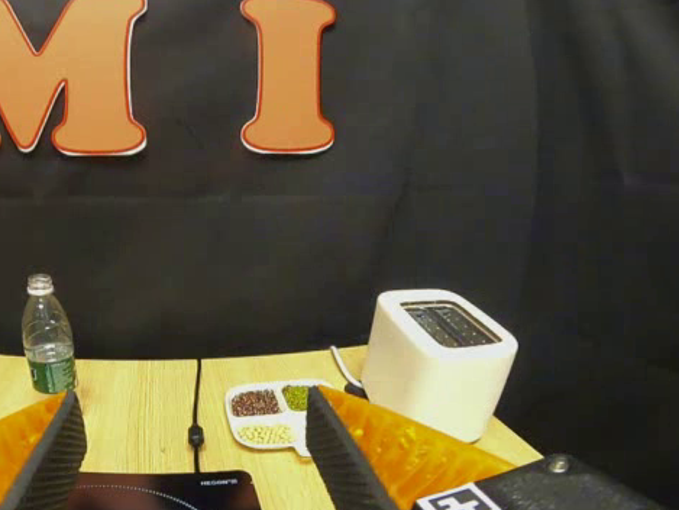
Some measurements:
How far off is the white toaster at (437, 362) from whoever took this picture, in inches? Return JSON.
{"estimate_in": 17.8}
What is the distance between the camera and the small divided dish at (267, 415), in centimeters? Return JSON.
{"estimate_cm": 55.0}
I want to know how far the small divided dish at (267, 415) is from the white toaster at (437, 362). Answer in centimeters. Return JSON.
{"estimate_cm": 23.3}
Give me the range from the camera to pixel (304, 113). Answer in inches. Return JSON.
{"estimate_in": 27.8}
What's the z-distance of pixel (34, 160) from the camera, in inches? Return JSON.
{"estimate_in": 22.9}
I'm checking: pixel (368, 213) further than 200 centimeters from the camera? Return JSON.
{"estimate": false}
